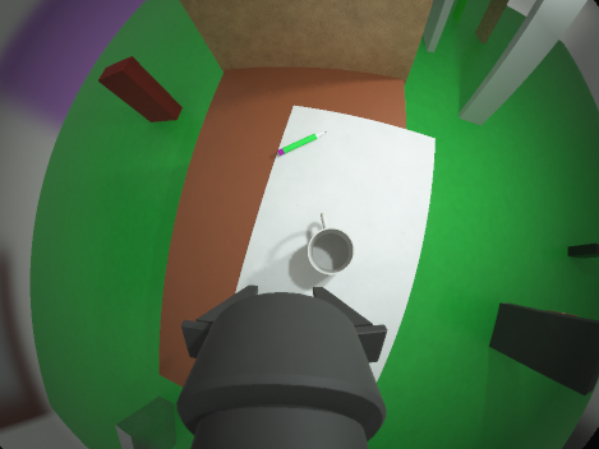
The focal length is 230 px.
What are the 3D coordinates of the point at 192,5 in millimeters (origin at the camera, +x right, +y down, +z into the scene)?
(-271, -559, 353)

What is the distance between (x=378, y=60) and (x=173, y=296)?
0.87 meters

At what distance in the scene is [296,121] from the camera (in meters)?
0.57

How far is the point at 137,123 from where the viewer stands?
69.24 inches

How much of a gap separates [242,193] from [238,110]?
0.26 meters

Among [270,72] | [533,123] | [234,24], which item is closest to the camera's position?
[234,24]

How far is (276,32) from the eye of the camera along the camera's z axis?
1.514ft

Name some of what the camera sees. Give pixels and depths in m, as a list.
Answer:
- marker (299, 143): 0.540 m
- mug (331, 249): 0.508 m

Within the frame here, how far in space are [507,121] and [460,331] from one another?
177.4cm

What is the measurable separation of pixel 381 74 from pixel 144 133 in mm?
2098

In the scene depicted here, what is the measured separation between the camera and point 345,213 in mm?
519

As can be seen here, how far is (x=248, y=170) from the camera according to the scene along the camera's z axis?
56.5cm

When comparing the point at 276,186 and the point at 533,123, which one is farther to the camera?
the point at 533,123

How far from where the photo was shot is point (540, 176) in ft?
3.94

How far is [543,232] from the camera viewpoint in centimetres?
114.7

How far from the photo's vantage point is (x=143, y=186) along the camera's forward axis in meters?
1.62

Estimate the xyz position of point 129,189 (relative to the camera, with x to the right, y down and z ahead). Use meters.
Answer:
(-1.505, -0.301, 1.648)

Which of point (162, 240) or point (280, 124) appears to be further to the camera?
point (162, 240)
